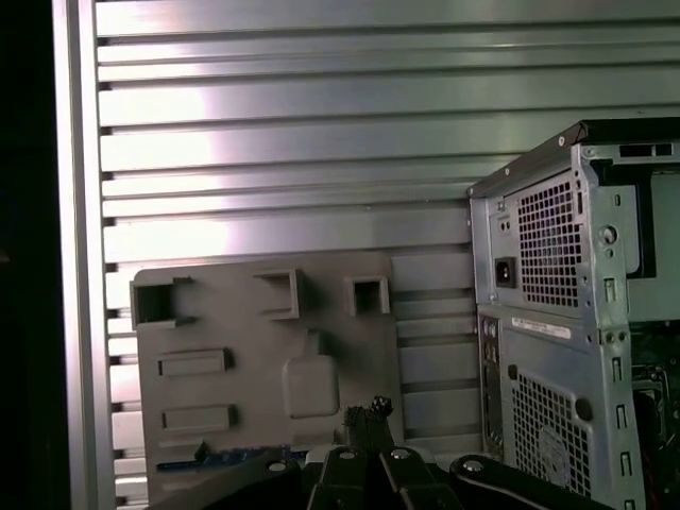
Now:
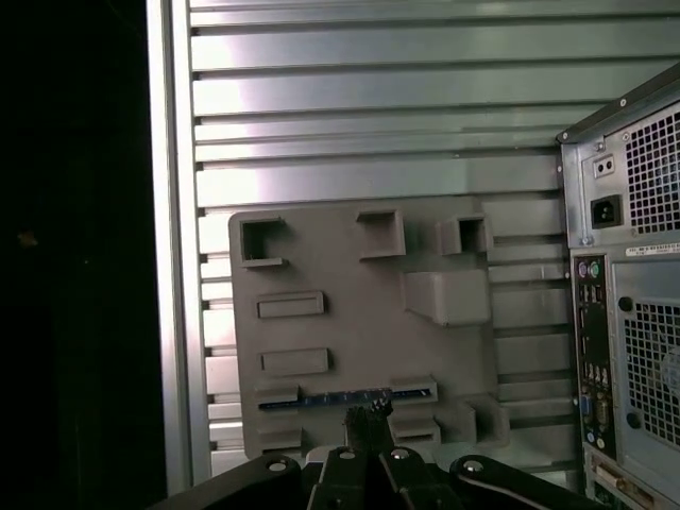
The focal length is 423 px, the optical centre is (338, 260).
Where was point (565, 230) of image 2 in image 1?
[474, 285]
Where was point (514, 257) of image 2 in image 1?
[424, 312]
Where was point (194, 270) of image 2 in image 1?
[101, 325]
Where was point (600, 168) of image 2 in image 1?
[502, 227]
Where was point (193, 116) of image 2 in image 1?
[101, 171]
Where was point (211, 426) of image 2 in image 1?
[118, 482]
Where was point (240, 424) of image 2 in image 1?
[145, 480]
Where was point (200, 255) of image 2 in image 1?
[107, 311]
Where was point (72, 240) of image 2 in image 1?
[43, 258]
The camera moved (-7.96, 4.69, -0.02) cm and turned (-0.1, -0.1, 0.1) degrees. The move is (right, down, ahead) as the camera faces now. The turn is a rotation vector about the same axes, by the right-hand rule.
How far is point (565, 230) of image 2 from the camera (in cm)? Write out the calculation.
Same point in image 1: (474, 285)
Lens distortion: small
Corrected for the turn = (474, 285) rotated by (0.1, 0.1, -0.1) degrees = (475, 284)
Parallax in x = 475 - 565 = -90 px
Pixels from centre = 475 - 338 = 137 px
Depth = (focal length × move right - pixels from centre × move ahead) / parallax = (423 × (-7.96) - 137 × (-0.02)) / (-90) = (-3367.08 - (-2.74)) / (-90) = -3364.34 / (-90) = 37.4 cm
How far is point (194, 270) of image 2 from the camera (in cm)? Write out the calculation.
Same point in image 1: (101, 325)
Lens distortion: small
Corrected for the turn = (101, 325) rotated by (0.1, 0.1, -0.1) degrees = (102, 325)
Parallax in x = 102 - 194 = -92 px
Pixels from centre = 102 - 338 = -236 px
Depth = (focal length × move right - pixels from centre × move ahead) / parallax = (423 × (-7.96) - (-236) × (-0.02)) / (-92) = (-3367.08 - 4.72) / (-92) = -3371.8 / (-92) = 36.6 cm
